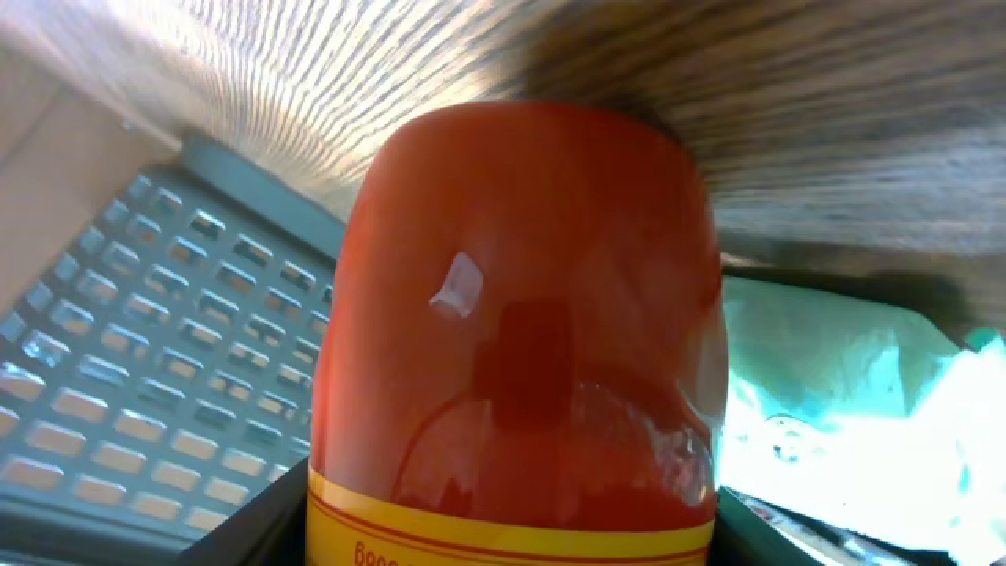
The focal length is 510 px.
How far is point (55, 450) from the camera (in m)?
0.307
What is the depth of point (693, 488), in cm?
6.3
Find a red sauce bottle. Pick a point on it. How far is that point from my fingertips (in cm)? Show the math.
Where the fingertips would meet: pixel (497, 468), depth ≈ 9.5 cm
Red sauce bottle: pixel (522, 379), depth ≈ 6.0 cm
Ahead = object depth - fingertip depth = 6.0 - 9.5 = -3.5 cm
Right of the fingertips ≈ 0.3 cm
Down from the fingertips ≈ -2.3 cm
Distance = √(ahead² + right² + down²) = √((-3.5)² + 0.3² + (-2.3)²) = 4.2 cm
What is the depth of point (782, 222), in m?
0.083
